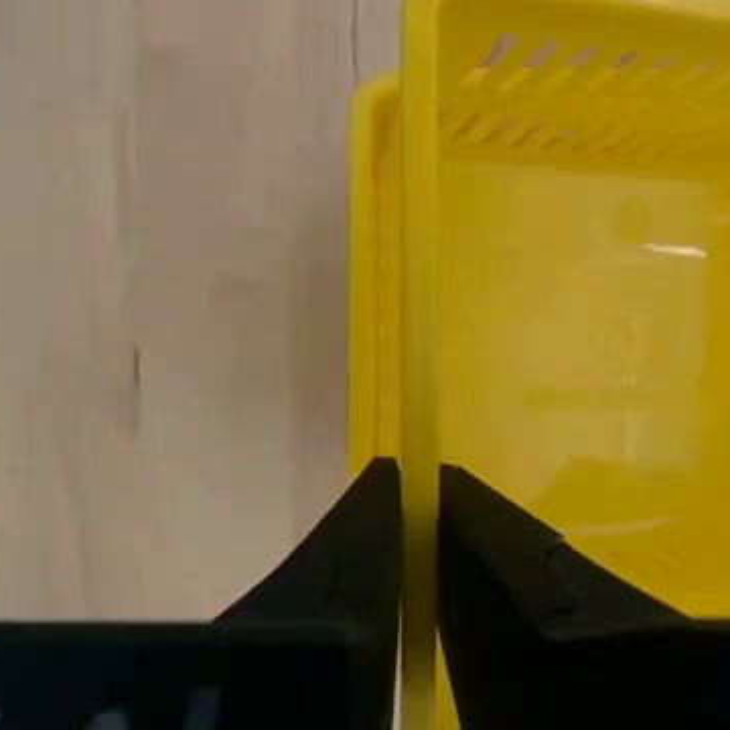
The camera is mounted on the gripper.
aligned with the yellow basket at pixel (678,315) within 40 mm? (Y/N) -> N
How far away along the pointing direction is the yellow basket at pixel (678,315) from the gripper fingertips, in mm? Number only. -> 87
